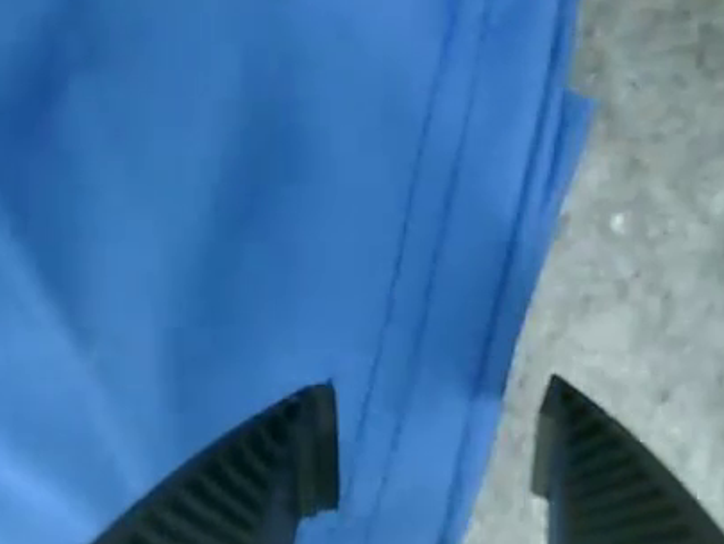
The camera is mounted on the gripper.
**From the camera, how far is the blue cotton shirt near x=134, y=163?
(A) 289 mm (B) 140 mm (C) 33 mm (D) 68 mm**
B

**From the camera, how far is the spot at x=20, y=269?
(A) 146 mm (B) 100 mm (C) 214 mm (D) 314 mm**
A

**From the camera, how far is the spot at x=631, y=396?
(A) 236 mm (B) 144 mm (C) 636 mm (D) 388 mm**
B

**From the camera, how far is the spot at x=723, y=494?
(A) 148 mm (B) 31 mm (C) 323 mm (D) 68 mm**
A

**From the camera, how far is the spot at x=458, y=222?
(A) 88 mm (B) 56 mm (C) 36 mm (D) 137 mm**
D

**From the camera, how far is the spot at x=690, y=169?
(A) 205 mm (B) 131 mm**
B

